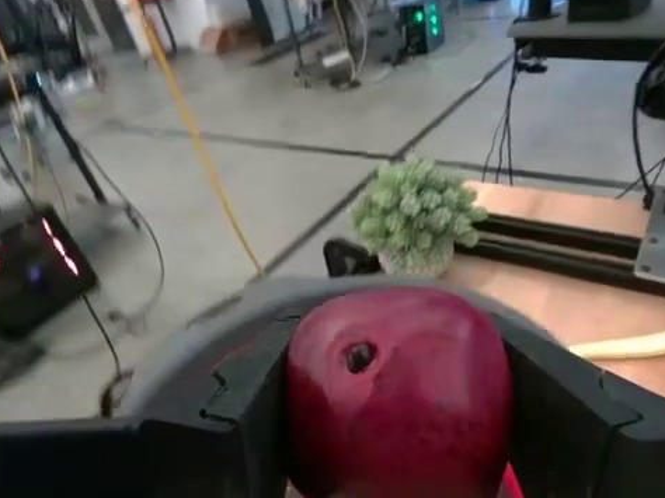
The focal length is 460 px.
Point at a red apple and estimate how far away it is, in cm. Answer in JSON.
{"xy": [399, 392], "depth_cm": 7.4}
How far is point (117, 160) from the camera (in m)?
3.790
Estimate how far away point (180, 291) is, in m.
2.114
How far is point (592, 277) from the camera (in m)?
0.497
